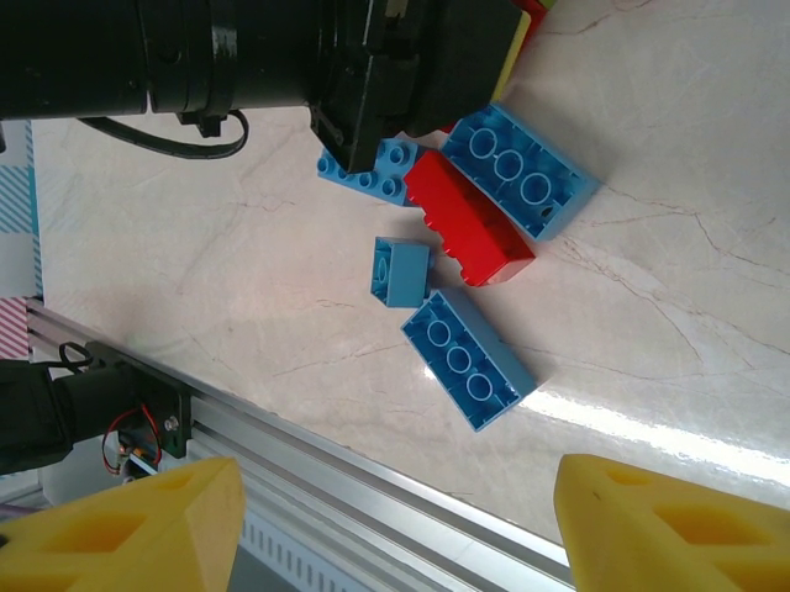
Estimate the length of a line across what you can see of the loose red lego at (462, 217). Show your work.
Physical span: about 2.8 cm
Edges: (438, 234), (490, 200)
Span in pixels = sqrt((490 - 438)^2 + (234 - 200)^2) = 62 px
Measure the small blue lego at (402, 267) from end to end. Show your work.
Physical span: about 3.3 cm
Edges: (399, 307), (405, 239)
Span in pixels = sqrt((405 - 399)^2 + (307 - 239)^2) = 68 px
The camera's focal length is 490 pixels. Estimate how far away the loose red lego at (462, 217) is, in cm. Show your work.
Distance = focal length * physical span / span in pixels = 490 * 2.8 / 62 = 22.1 cm
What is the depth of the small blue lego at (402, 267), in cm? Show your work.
Distance = focal length * physical span / span in pixels = 490 * 3.3 / 68 = 23.8 cm
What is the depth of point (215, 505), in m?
0.081
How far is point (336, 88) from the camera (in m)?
0.157
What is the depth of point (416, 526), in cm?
28.7
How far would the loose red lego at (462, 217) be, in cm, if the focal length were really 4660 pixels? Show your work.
Distance = focal length * physical span / span in pixels = 4660 * 2.8 / 62 = 210.5 cm
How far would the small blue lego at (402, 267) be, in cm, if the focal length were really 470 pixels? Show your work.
Distance = focal length * physical span / span in pixels = 470 * 3.3 / 68 = 22.8 cm
